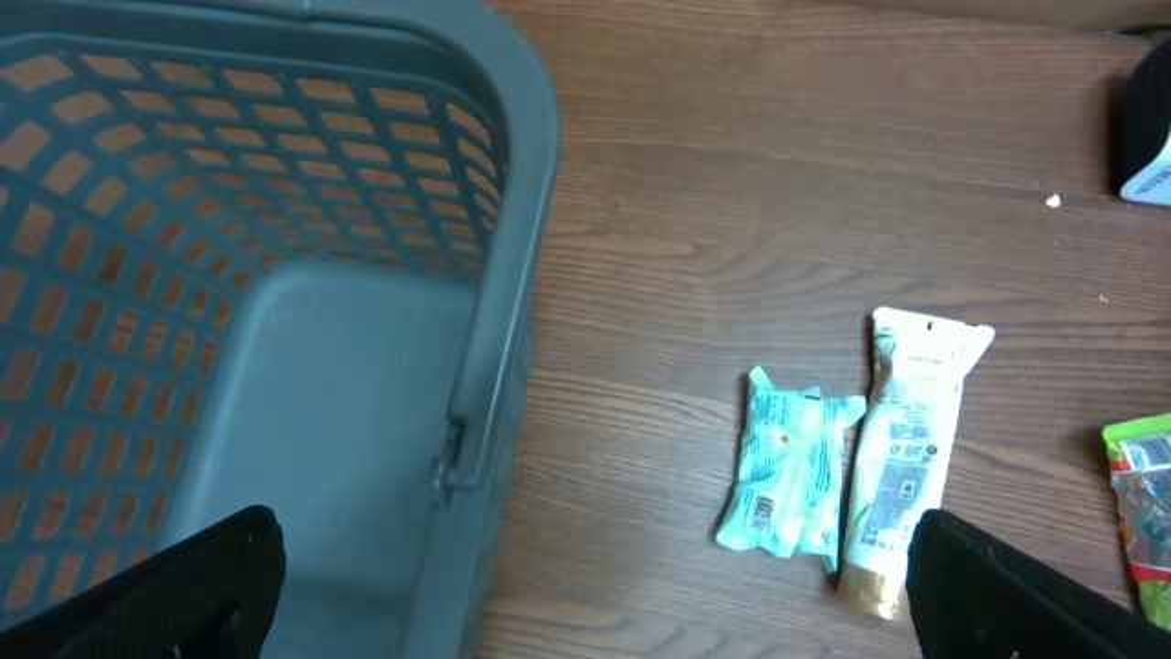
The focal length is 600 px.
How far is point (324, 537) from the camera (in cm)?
41.4
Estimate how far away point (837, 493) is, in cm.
40.1
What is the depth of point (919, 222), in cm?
47.6
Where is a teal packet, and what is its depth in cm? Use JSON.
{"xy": [782, 515], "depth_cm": 39.7}
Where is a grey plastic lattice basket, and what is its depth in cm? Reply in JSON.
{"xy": [279, 163], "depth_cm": 33.0}
